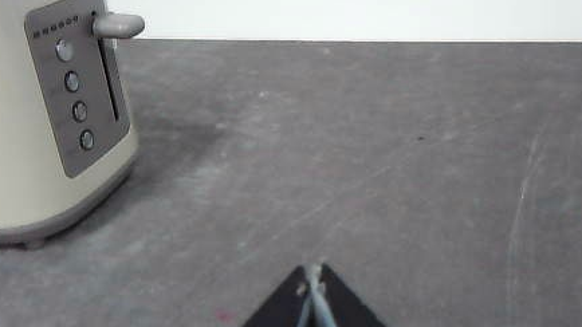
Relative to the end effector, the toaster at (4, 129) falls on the left.
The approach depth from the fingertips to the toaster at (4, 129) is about 23.3 cm.
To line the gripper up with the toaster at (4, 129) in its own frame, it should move 17.9 cm to the left and 3.7 cm down.
